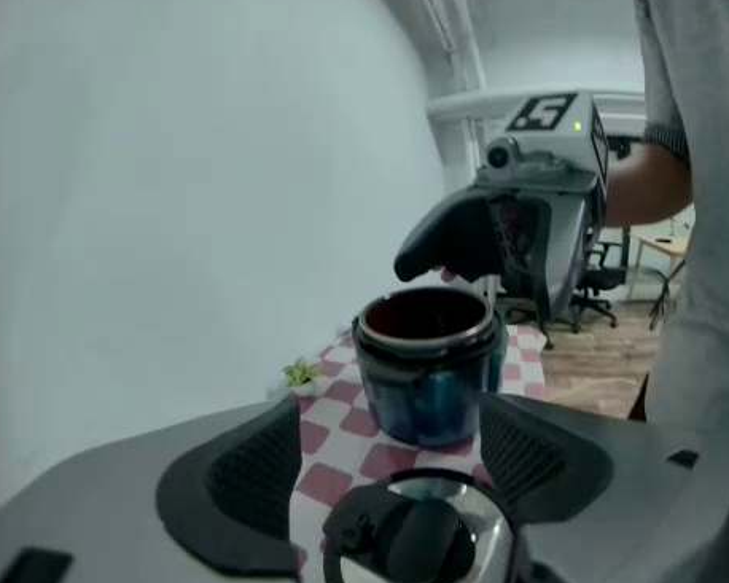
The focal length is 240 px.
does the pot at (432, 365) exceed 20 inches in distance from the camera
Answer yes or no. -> No.
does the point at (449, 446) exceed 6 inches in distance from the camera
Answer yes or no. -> Yes.
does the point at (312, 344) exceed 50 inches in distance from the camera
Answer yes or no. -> No.
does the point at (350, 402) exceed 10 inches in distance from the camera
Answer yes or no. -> Yes.
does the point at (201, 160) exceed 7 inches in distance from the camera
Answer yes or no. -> Yes.
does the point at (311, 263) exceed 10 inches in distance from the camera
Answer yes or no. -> Yes.
